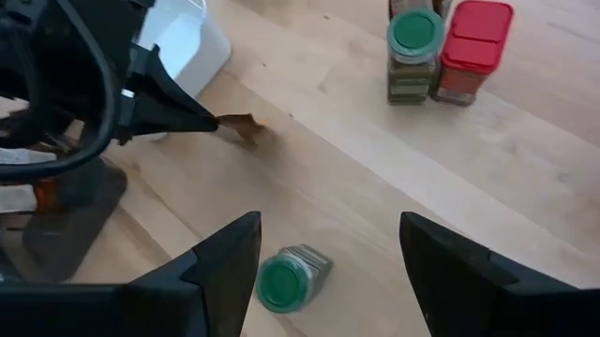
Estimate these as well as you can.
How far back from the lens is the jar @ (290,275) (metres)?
0.236

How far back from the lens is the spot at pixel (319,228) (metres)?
0.344

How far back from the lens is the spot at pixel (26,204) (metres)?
0.384

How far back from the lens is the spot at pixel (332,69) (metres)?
0.376

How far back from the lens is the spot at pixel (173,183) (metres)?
0.406

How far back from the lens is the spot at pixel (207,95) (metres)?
0.418

